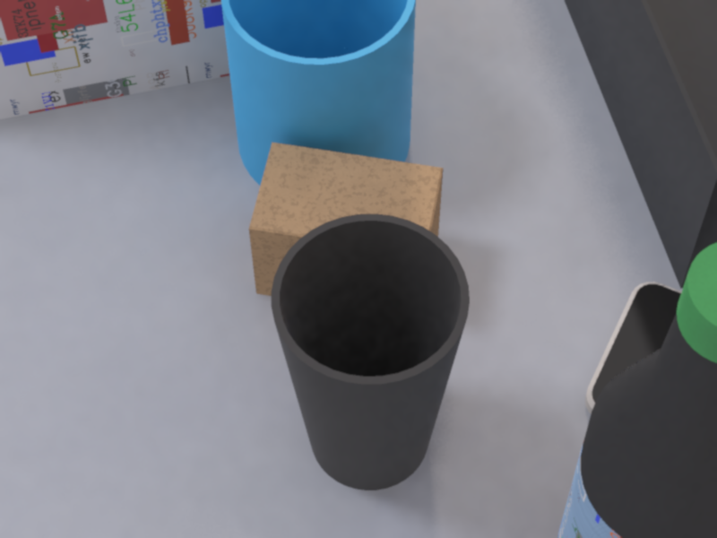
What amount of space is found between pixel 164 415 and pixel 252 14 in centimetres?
18.0

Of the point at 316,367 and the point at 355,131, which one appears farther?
the point at 355,131

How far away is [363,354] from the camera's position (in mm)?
638

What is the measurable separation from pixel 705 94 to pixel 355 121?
18.4 centimetres

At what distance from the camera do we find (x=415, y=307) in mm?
601

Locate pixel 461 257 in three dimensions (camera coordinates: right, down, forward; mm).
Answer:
(45, -5, 694)

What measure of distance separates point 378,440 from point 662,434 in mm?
148

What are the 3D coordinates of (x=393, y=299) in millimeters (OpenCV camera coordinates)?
(13, 12, 606)

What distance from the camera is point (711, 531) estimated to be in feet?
1.58

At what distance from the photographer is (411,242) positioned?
0.57 metres

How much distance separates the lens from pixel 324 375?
1.761 ft

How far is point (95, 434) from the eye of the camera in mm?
649

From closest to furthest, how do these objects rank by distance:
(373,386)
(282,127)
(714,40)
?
1. (373,386)
2. (282,127)
3. (714,40)

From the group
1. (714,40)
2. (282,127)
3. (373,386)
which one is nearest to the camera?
(373,386)

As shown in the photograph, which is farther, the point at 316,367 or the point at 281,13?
the point at 281,13

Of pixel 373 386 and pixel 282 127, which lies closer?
pixel 373 386

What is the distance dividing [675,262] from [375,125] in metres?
0.14

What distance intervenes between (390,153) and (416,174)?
0.151 ft

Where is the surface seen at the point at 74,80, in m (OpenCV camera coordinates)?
(-0.131, -0.087, 0.724)

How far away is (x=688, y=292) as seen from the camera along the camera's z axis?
0.41m

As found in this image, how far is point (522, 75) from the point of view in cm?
74.8

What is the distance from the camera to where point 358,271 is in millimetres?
593
